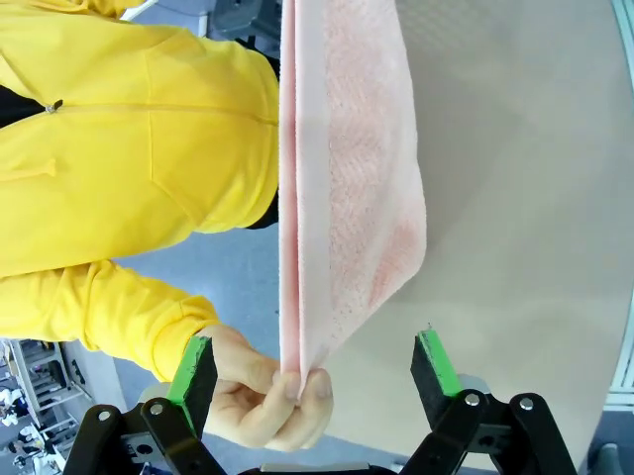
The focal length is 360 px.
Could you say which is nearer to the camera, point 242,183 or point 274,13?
point 242,183

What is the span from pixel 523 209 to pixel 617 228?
157 millimetres

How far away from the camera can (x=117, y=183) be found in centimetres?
41.5

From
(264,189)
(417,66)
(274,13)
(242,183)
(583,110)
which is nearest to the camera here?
(583,110)

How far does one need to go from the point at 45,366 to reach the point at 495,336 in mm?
5967

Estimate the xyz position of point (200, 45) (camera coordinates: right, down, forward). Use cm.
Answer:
(-18.3, -31.3, 48.7)

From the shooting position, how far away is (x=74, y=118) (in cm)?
35.1

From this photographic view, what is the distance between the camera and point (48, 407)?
11.783 ft

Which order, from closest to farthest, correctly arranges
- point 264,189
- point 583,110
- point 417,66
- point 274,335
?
1. point 583,110
2. point 417,66
3. point 264,189
4. point 274,335

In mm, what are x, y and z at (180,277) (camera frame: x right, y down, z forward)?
(-886, 225, 2228)

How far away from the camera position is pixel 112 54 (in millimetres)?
373

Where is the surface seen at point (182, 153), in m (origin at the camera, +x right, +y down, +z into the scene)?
(-0.191, -0.128, 0.479)

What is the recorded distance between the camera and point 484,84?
18.25 inches

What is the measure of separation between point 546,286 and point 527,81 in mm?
308

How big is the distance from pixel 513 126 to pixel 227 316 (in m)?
1.901

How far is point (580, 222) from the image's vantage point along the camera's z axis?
424 millimetres

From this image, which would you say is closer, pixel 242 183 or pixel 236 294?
pixel 242 183

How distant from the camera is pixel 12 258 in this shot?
0.338 m

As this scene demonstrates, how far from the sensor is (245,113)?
55.9 cm

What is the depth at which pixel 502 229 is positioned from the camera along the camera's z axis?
0.486 meters

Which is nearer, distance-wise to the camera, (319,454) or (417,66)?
(417,66)

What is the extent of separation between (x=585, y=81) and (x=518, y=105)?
121mm

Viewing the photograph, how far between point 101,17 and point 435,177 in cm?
55.0
